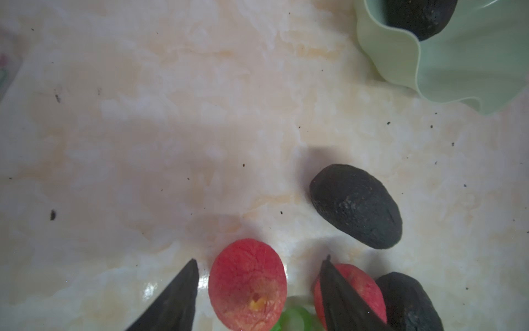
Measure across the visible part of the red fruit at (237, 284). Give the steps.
Real size ≈ 5.4 cm
Endpoints: (208, 284), (286, 284)
Size in the image = 286 − 208 = 78 px
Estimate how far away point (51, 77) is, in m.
0.134
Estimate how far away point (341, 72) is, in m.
0.200
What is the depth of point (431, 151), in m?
0.227
